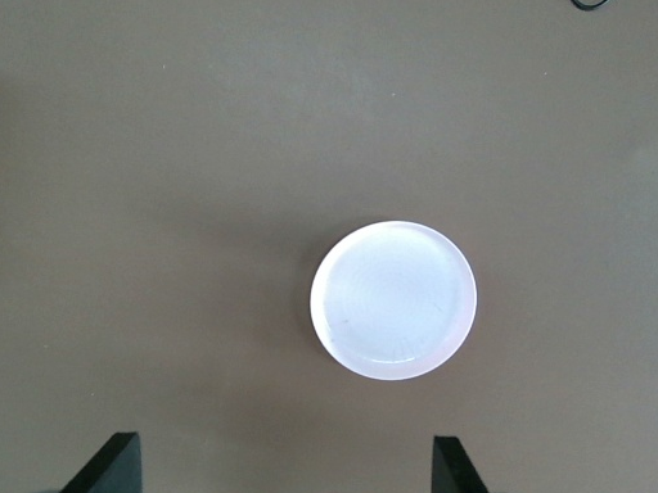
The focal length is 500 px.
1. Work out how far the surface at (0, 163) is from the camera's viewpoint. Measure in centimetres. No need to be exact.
About 54cm from the camera.
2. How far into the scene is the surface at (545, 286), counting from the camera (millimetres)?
About 569mm.
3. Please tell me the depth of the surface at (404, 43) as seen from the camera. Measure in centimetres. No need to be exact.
About 52cm from the camera.
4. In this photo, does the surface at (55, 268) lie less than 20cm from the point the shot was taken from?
No
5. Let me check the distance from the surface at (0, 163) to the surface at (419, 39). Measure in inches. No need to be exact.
Looks like 18in.
